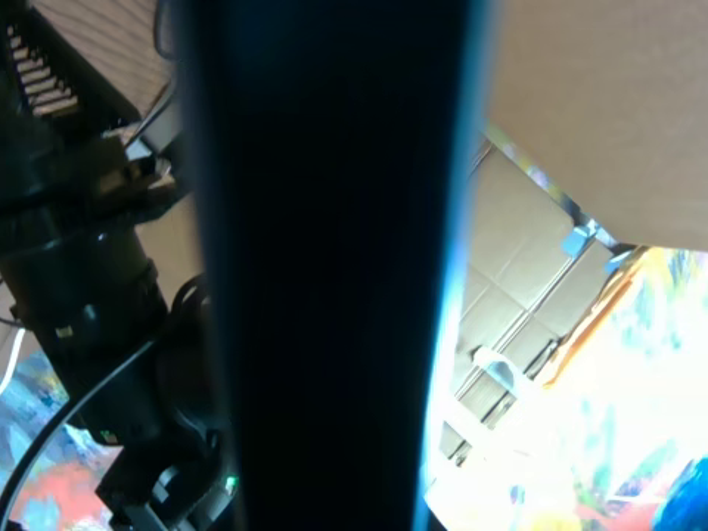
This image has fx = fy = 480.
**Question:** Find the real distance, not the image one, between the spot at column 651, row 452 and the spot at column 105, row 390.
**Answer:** Close to 1.374 m.

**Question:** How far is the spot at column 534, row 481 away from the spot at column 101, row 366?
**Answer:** approx 1.220 m

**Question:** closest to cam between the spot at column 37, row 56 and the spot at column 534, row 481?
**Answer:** The spot at column 37, row 56 is in front.

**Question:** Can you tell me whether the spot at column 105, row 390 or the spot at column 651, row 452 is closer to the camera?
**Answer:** The nearer one is the spot at column 105, row 390.

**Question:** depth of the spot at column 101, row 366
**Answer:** Somewhere near 0.199 m.

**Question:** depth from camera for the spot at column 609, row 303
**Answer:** About 1.091 m from the camera.

